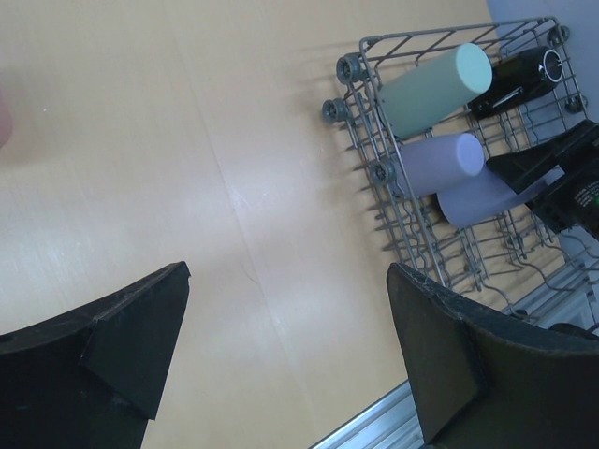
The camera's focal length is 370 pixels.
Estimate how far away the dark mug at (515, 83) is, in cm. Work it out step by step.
Actual size ≈ 7.2 cm
Edges: (505, 59), (523, 103)
Size in pixels = sqrt((523 - 505)^2 + (103 - 59)^2) = 48 px
Depth = focal length * actual size / size in pixels = 370 * 7.2 / 48 = 55.5 cm
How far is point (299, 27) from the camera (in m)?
0.480
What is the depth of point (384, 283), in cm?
49.8
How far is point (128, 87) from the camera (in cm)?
37.7
